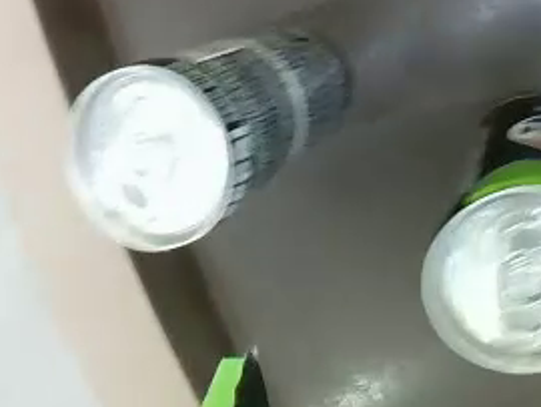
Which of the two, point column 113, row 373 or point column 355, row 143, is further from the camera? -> point column 113, row 373
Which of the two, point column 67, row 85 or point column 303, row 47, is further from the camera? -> point column 67, row 85
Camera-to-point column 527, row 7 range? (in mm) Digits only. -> 257
